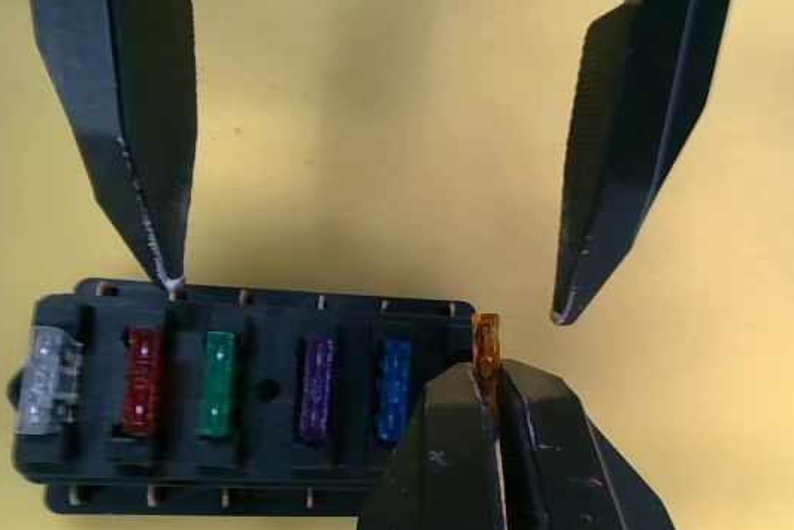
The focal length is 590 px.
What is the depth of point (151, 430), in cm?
11.5
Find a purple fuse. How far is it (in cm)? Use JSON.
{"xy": [320, 350], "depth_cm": 12.1}
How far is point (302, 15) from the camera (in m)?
0.156
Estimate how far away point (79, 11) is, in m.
0.075
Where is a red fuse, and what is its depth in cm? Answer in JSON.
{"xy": [144, 368], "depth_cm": 11.6}
